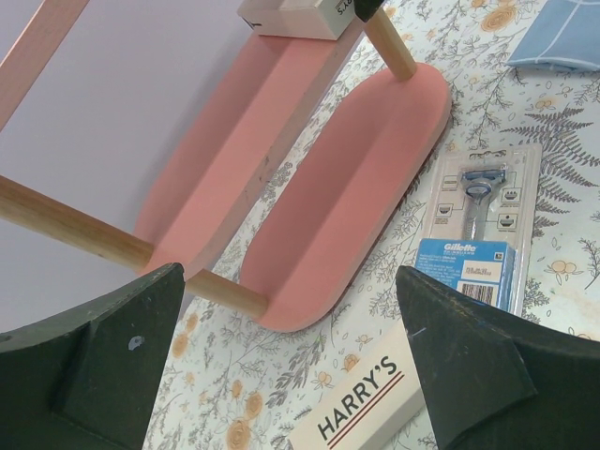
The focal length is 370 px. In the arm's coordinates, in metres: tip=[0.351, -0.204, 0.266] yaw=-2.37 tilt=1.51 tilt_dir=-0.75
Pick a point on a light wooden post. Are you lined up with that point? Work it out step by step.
Light wooden post: pixel (25, 208)
Going straight down, the gripper lands at: (473, 383)
Error right in the picture ≈ -0.199 m
Error up in the picture ≈ 0.093 m
Picture right, in the arm's axes = (cos(yaw), sin(yaw)) = (cos(-2.37), sin(-2.37)) = (-0.717, -0.697)
Picture up, in the arm's axes = (-sin(yaw), cos(yaw)) = (0.697, -0.717)
Move = error right · picture right + error up · picture up = -0.199 · (-0.717, -0.697) + 0.093 · (0.697, -0.717) = (0.208, 0.072) m
Goal = tip + move = (0.351, -0.204) + (0.208, 0.072) = (0.559, -0.132) m
Length of the move = √(0.208² + 0.072²) = 0.220 m
Lined up (within 0.02 m)? 0.220 ≥ 0.02, so no
